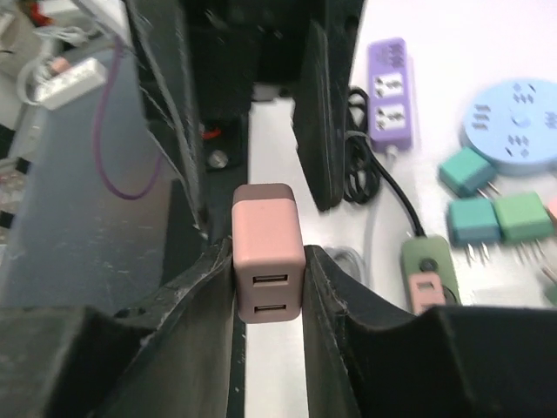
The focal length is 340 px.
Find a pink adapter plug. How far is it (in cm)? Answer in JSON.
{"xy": [267, 246], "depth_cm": 11.9}
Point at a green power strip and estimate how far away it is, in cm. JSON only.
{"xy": [424, 252], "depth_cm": 34.3}
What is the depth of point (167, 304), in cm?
7.9
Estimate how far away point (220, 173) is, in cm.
51.2
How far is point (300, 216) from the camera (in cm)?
44.0
